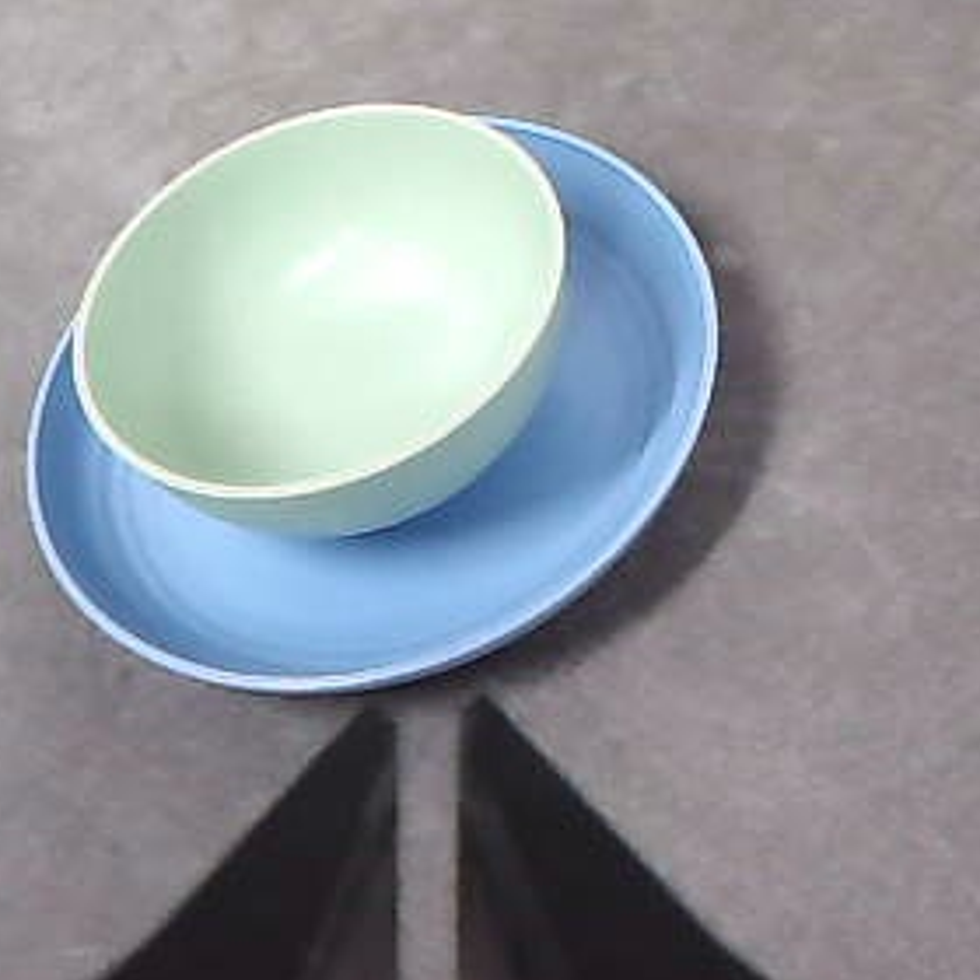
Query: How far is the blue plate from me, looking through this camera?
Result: 0.431 m.
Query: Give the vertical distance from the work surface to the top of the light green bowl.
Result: 0.062 m.
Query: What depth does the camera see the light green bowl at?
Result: 0.472 m.
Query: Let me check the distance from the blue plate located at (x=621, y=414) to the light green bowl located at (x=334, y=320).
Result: 0.094 m.
